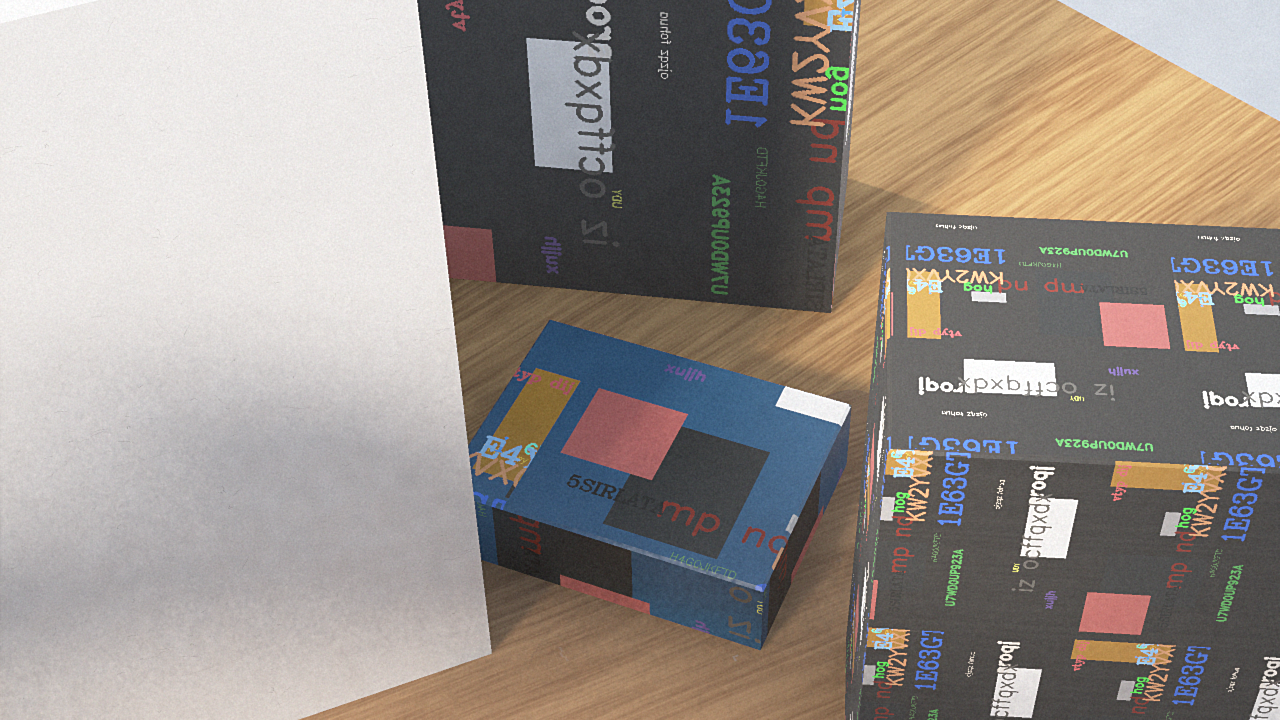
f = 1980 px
- I'd like to know the width of the box near (655, 480). (in cm)
- 9.4 cm
- Find the depth of the box near (655, 480). (in cm)
- 52.3 cm
